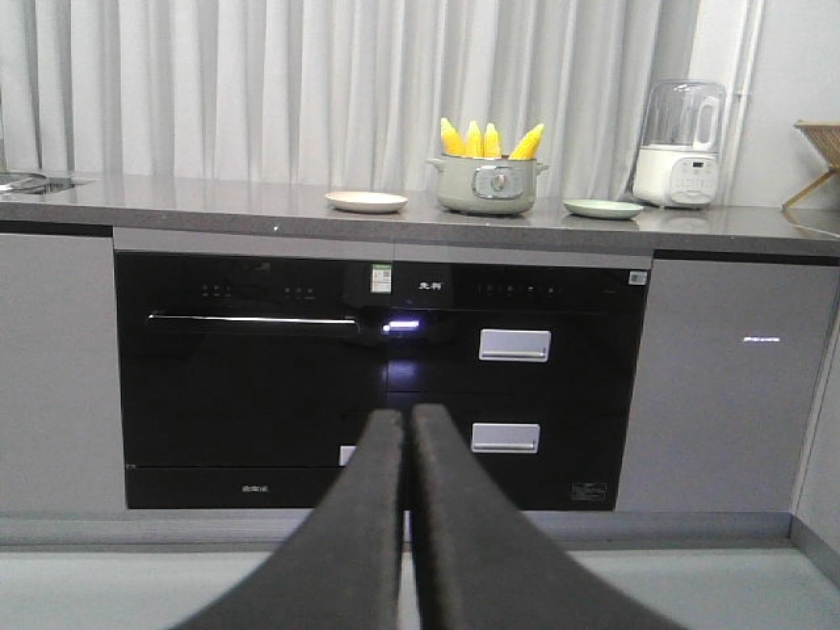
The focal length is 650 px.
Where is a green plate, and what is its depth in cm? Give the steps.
Pixel: (604, 208)
Edge pixels: (567, 210), (642, 210)
Apparent size = 642 - 567 = 75 px
Actual size ~ 17.7 cm
Depth = focal length * actual size / apparent size = 650 * 17.7 / 75 = 153.4 cm
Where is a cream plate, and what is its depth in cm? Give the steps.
Pixel: (366, 201)
Edge pixels: (327, 202), (406, 202)
Apparent size = 406 - 327 = 79 px
Actual size ~ 17.9 cm
Depth = focal length * actual size / apparent size = 650 * 17.9 / 79 = 147.3 cm
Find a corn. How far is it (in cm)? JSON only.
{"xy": [488, 138], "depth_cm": 165.1}
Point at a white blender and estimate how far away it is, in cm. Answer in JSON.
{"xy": [681, 146], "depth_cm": 187.4}
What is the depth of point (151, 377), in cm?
142.3
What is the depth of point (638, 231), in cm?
143.6
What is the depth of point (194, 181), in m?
1.881
